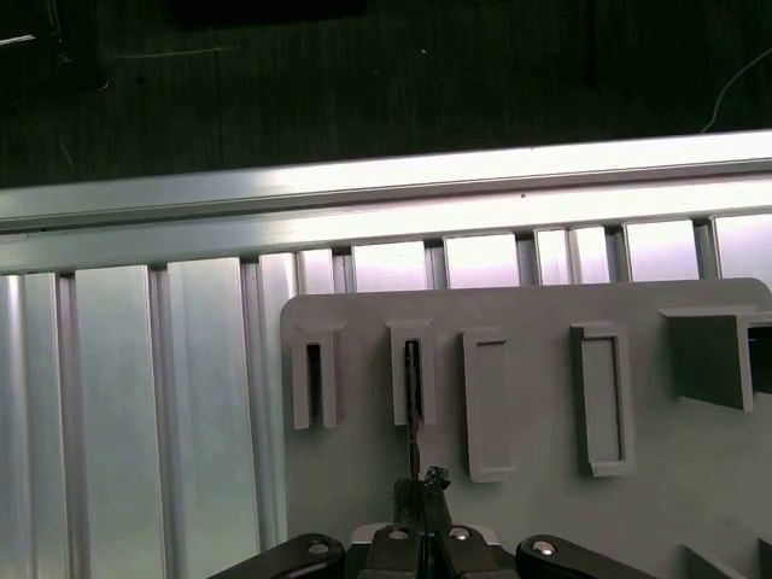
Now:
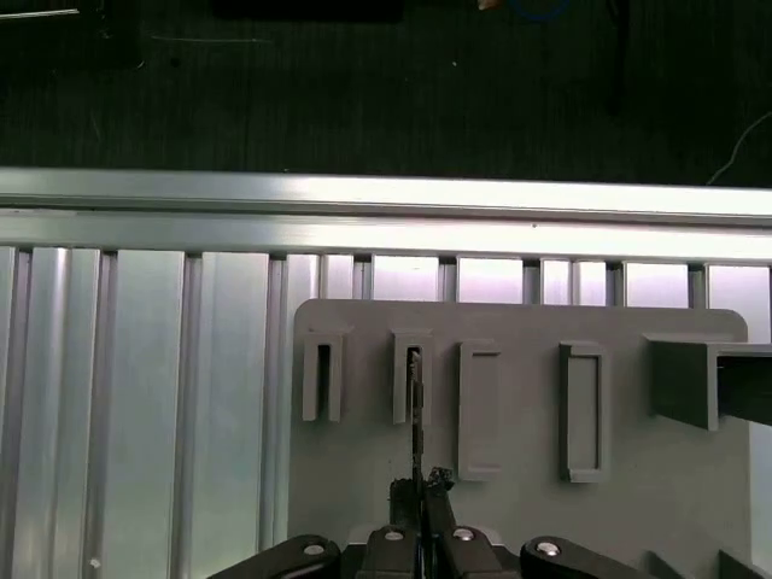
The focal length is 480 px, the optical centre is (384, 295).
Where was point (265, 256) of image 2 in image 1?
[236, 260]
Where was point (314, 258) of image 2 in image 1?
[288, 257]
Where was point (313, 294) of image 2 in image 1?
[292, 295]
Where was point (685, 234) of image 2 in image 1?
[686, 188]
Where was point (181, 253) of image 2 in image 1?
[144, 267]
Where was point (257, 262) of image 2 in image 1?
[227, 267]
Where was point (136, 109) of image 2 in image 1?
[106, 130]
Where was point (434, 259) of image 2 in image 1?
[420, 244]
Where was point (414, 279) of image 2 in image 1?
[398, 268]
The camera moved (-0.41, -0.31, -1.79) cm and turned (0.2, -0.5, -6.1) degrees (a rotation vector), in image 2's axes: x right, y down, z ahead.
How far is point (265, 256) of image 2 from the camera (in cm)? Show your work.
Same point in image 1: (236, 260)
Lens distortion: small
Corrected for the turn = (236, 260) rotated by (-0.2, 0.5, 6.1) degrees = (245, 247)
Parallax in x = 245 - 265 = -20 px
Pixels from centre = 245 - 384 = -139 px
Depth = (focal length * move right - pixels from centre * move ahead) / parallax = (480 * (-0.41) - (-139) * (-1.79)) / (-20) = (-196.8 - 248.81) / (-20) = -445.61 / (-20) = 22.3 cm
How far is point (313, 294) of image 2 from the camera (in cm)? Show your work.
Same point in image 1: (292, 295)
Lens distortion: small
Corrected for the turn = (292, 295) rotated by (-0.2, 0.5, 6.1) degrees = (297, 287)
Parallax in x = 297 - 313 = -16 px
Pixels from centre = 297 - 384 = -87 px
Depth = (focal length * move right - pixels from centre * move ahead) / parallax = (480 * (-0.41) - (-87) * (-1.79)) / (-16) = (-196.8 - 155.73) / (-16) = -352.53 / (-16) = 22.0 cm
